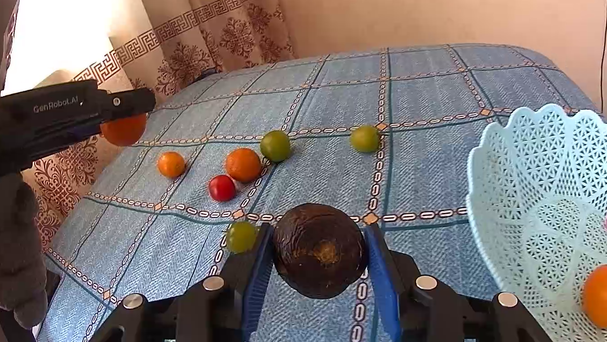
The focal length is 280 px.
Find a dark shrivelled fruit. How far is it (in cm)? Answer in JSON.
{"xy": [321, 256], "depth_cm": 10.4}
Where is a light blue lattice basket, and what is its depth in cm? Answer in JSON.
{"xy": [546, 176], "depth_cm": 17.9}
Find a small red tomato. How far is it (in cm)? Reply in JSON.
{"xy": [221, 188], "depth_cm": 27.8}
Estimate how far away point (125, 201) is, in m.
0.32
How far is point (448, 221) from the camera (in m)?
0.20
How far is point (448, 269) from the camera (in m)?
0.17
